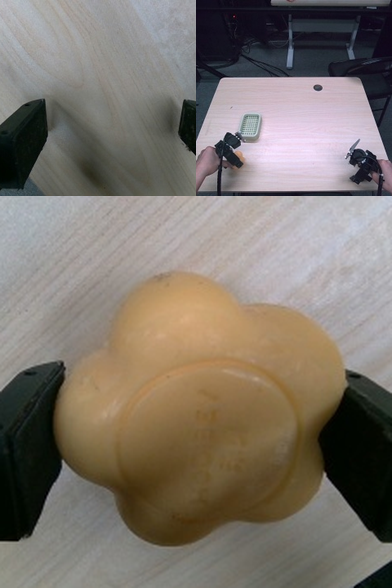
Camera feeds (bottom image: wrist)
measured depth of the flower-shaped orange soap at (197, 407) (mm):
74
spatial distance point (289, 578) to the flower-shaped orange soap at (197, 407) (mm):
106
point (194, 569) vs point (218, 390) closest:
point (218, 390)
